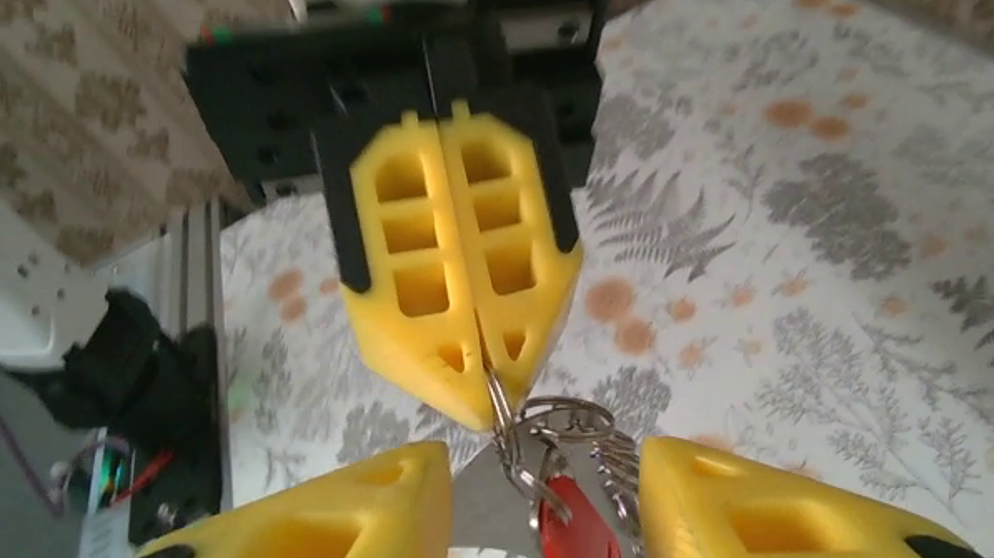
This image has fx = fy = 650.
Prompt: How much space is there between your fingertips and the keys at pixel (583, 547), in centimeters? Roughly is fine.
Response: I'd put it at 6 cm.

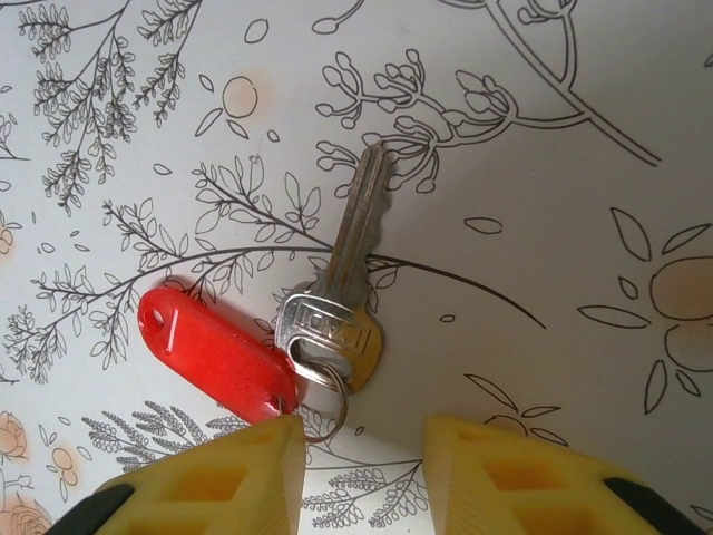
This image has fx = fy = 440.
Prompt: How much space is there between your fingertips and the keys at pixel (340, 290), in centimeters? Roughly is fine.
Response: I'd put it at 3 cm.

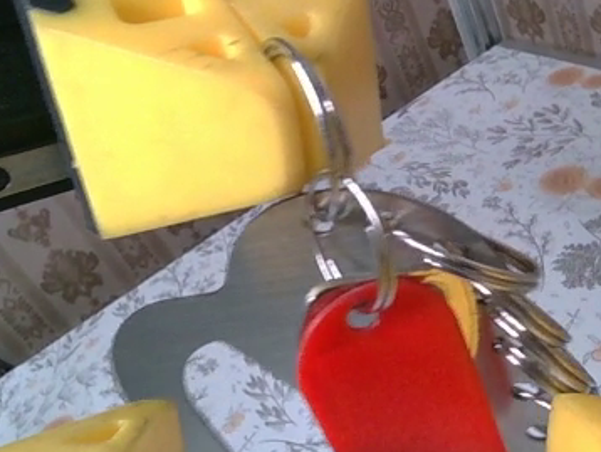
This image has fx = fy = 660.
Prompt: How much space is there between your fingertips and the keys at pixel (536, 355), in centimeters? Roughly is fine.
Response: I'd put it at 3 cm.

